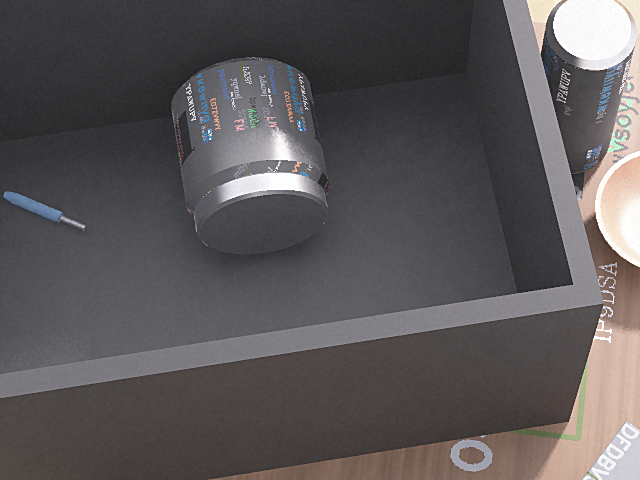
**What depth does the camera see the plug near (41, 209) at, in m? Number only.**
1.22

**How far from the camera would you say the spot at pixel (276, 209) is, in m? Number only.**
1.16

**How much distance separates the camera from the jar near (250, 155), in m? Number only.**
1.15

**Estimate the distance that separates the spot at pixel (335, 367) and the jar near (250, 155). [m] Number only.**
0.17

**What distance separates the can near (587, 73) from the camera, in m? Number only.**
1.13

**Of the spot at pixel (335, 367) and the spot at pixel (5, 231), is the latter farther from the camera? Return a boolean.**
True

